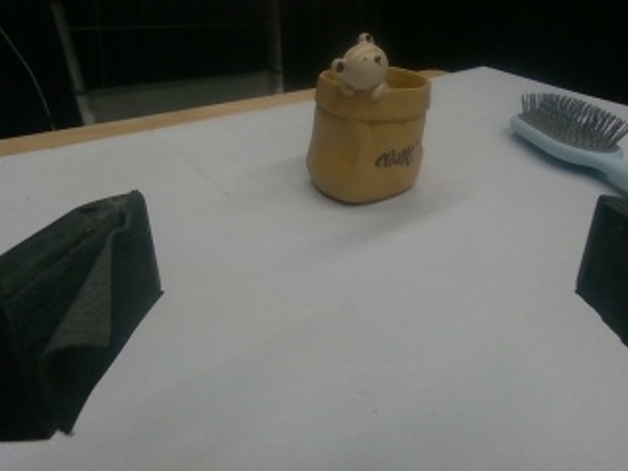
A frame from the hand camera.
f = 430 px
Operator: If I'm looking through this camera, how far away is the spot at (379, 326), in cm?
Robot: 20.2 centimeters
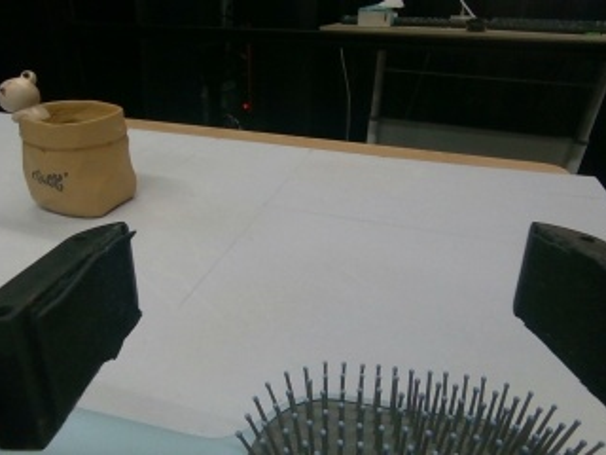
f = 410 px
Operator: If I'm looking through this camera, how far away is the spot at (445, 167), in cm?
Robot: 42.2 centimeters
